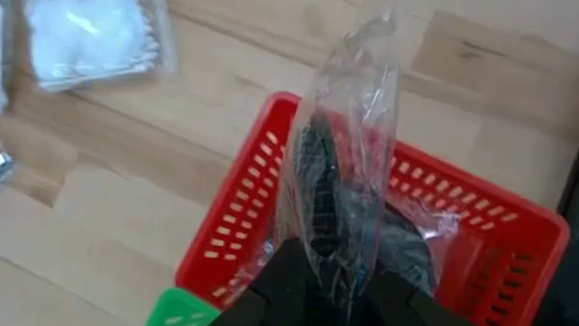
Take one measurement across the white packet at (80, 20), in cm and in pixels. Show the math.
Physical size ≈ 9.1 cm
Edges: (28, 28), (167, 7)
Size in the image = sqrt((167 - 28)^2 + (28 - 7)^2) = 141 px
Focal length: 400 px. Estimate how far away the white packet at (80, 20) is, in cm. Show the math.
Depth = focal length * physical size / size in the image = 400 * 9.1 / 141 = 25.8 cm
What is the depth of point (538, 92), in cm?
24.3
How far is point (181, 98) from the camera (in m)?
0.273
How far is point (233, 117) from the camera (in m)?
0.266
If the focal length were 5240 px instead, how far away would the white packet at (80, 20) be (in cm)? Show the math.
Depth = focal length * physical size / size in the image = 5240 * 9.1 / 141 = 338.2 cm
